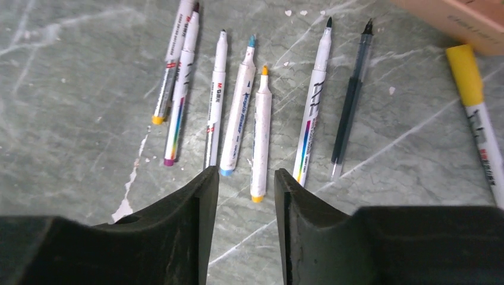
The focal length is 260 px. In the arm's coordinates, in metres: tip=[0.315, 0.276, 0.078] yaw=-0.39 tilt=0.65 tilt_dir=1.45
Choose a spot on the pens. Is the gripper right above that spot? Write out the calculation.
Pens: pixel (237, 112)
Where the gripper would land: (265, 146)
Offset right in the picture ≈ -0.022 m
Offset up in the picture ≈ 0.027 m
Picture right, in the arm's axes = (cos(yaw), sin(yaw)) = (cos(-0.39), sin(-0.39)) = (0.925, -0.380)
Picture up, in the arm's axes = (-sin(yaw), cos(yaw)) = (0.380, 0.925)
Move = offset right × picture right + offset up × picture up = -0.022 × (0.925, -0.380) + 0.027 × (0.380, 0.925) = (-0.010, 0.033) m
Goal = tip + move = (0.315, 0.276) + (-0.010, 0.033) = (0.305, 0.309) m
Length of the move = √((-0.010)² + 0.033²) = 0.034 m
Lined up (within 0.02 m)? 0.034 ≥ 0.02, so no
